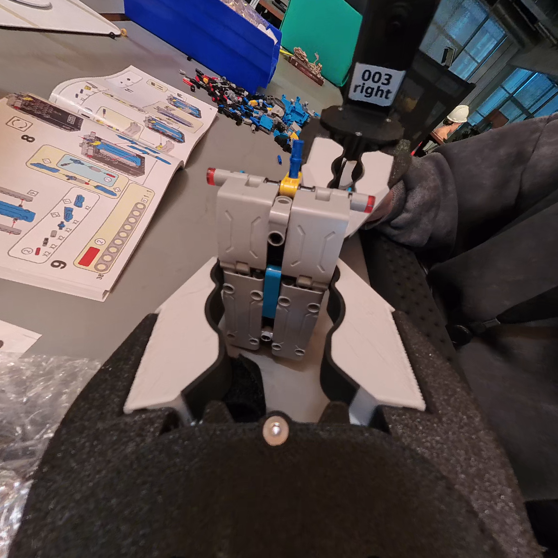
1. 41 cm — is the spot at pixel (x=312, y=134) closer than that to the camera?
Yes
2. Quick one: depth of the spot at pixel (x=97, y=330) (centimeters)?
Relative to the camera, the spot at pixel (x=97, y=330) sits at a depth of 14.0 cm.
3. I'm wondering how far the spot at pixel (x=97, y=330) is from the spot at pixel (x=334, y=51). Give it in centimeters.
The direct distance between the spot at pixel (x=334, y=51) and the spot at pixel (x=97, y=330) works out to 159.2 cm.
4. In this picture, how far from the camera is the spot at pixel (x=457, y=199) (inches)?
From the viewpoint of this photo, the spot at pixel (x=457, y=199) is 13.5 in away.
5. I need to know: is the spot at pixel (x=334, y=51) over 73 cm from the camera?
Yes
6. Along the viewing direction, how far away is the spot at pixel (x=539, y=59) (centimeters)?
The z-distance from the camera to the spot at pixel (x=539, y=59) is 420.6 cm.
